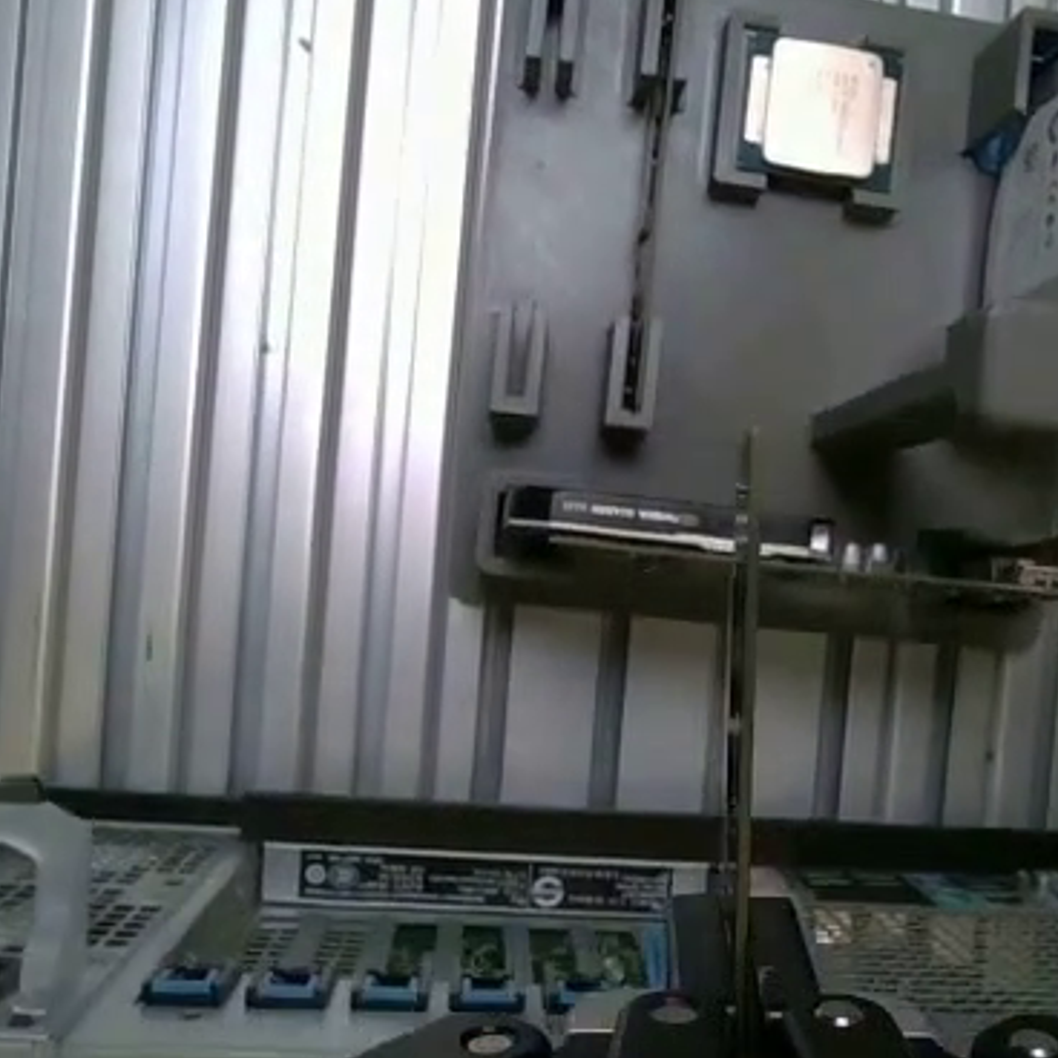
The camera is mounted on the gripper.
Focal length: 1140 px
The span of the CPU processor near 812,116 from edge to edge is 61 mm.
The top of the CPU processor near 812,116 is 27 mm above the work surface.
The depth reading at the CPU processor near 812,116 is 365 mm.
